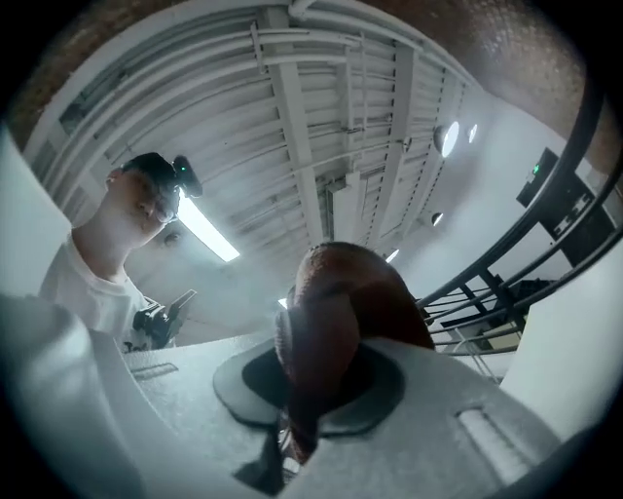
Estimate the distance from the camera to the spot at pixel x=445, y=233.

4.77 m.

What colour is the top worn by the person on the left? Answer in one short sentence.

The person's top is white.

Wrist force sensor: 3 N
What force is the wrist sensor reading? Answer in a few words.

3 N

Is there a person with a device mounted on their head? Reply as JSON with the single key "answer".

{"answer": "yes"}

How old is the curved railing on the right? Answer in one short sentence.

I can't tell the railing's age from a photo.

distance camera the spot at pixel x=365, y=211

3.27 m.

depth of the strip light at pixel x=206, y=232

1.13 m.

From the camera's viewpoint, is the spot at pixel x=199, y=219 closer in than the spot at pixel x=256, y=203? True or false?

True.

